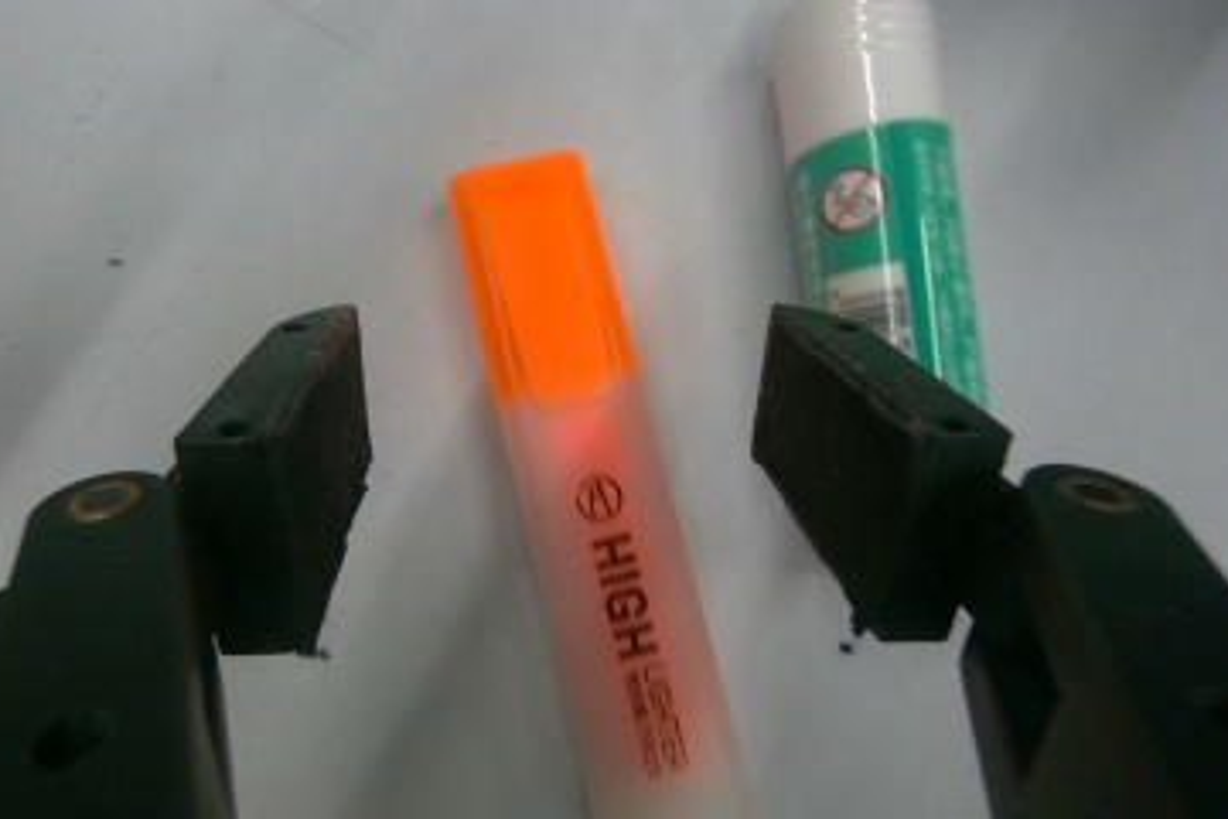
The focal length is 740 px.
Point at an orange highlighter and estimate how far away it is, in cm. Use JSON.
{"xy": [639, 673], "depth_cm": 11.3}
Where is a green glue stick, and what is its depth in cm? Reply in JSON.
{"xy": [854, 49], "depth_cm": 11.5}
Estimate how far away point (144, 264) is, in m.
0.130
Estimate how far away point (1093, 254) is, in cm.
13.9
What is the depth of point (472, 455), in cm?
12.9
